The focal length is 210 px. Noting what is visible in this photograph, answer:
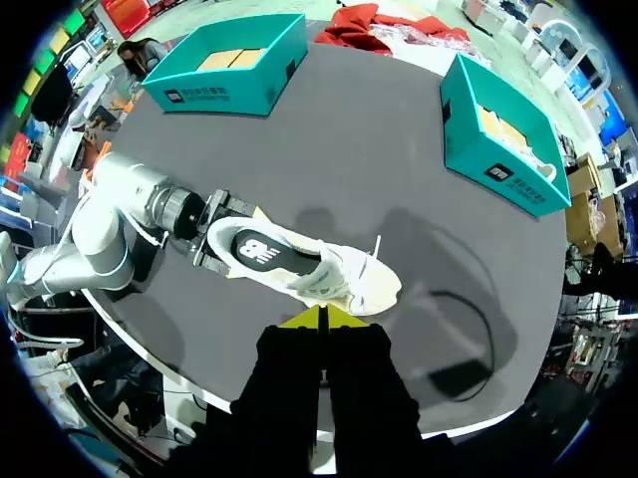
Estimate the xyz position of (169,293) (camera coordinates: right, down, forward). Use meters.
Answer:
(-0.316, 0.132, 0.337)

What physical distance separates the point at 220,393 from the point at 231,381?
2.10 inches

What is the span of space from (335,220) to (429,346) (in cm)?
30.2

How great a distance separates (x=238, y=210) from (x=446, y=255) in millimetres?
378

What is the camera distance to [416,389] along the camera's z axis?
0.305m

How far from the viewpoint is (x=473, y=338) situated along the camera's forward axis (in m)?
0.321

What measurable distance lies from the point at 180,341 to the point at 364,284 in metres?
0.387

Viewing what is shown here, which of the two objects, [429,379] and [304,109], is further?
[304,109]

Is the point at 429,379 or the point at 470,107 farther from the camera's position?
the point at 429,379

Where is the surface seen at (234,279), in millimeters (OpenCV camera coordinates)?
(-158, 89, 345)

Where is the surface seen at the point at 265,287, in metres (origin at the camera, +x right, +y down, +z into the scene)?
(-0.099, 0.099, 0.343)

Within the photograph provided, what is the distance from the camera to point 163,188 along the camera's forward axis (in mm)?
269

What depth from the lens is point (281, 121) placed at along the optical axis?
1.326ft

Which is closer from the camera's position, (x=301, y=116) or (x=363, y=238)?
(x=363, y=238)

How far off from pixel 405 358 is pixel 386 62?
741 millimetres

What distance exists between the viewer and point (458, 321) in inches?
12.97

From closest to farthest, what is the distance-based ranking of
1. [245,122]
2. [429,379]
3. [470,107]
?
[470,107], [429,379], [245,122]

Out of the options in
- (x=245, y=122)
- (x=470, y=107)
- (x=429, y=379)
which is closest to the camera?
(x=470, y=107)

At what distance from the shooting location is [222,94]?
34.3 centimetres

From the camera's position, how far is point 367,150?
1.281 feet

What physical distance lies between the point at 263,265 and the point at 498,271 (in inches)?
19.13

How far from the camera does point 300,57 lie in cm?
42.8

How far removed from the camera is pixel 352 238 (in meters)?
0.359
